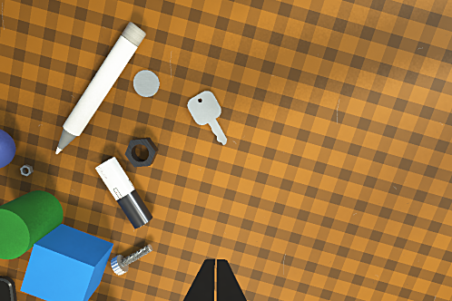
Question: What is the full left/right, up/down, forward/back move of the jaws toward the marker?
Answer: 10.5 centimetres left / 2.5 centimetres up / 19.2 centimetres forward

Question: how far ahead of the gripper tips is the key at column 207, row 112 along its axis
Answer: 19.3 centimetres

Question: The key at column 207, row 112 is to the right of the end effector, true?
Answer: nope

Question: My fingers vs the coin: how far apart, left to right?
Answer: 6.7 centimetres left

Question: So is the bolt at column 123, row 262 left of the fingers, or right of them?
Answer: left

